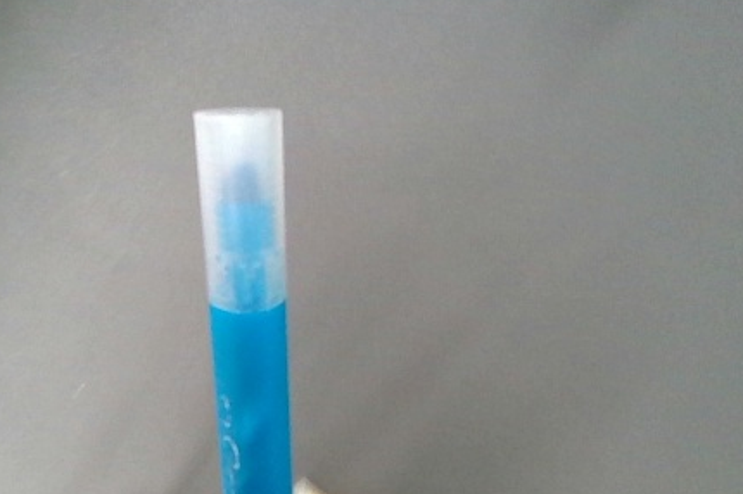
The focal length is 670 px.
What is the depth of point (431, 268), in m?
0.43
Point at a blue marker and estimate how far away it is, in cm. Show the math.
Pixel: (247, 443)
Endpoints: (214, 397), (288, 394)
Span in pixels = √((288 − 214)² + (397 − 394)²) = 74 px
Physical span ≈ 1.5 cm
Depth = focal length × physical span / span in pixels = 670 × 1.5 / 74 = 13.6 cm
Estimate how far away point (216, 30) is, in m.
0.36
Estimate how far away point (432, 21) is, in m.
0.35
